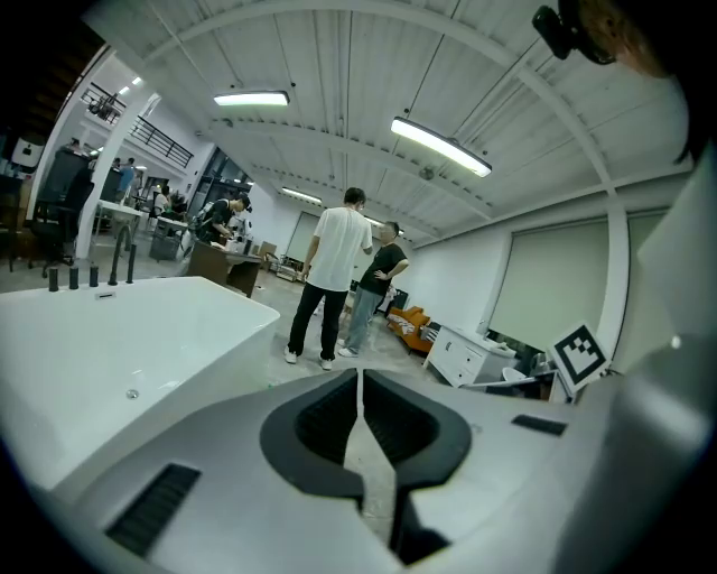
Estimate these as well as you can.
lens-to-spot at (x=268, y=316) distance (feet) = 3.1
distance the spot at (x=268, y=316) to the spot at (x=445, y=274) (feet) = 12.7
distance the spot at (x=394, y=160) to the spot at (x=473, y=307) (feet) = 8.9
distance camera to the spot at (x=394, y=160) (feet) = 7.2
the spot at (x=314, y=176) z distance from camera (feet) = 12.3
